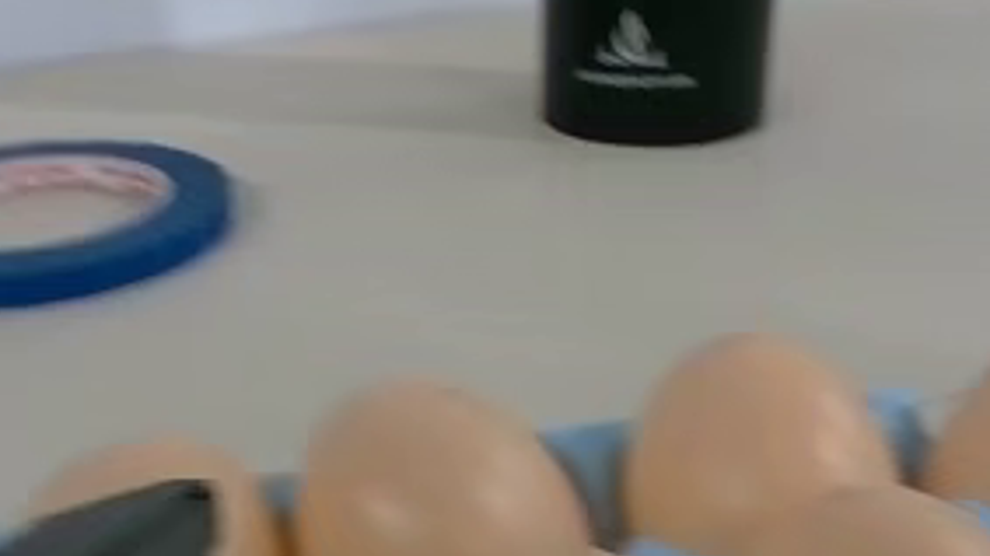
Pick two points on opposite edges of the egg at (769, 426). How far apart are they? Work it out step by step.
Actual size ~ 3.6 cm
Opposite edges: (624, 500), (852, 385)
Apparent size = sqrt((852 - 624)**2 + (500 - 385)**2) = 255 px
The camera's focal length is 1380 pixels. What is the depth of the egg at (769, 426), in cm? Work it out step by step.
Depth = focal length * actual size / apparent size = 1380 * 3.6 / 255 = 19.5 cm
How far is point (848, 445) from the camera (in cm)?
18.2
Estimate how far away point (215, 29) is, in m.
0.586
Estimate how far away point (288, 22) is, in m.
0.596
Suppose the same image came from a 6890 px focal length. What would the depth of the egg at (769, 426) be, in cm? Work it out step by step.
Depth = focal length * actual size / apparent size = 6890 * 3.6 / 255 = 97.3 cm
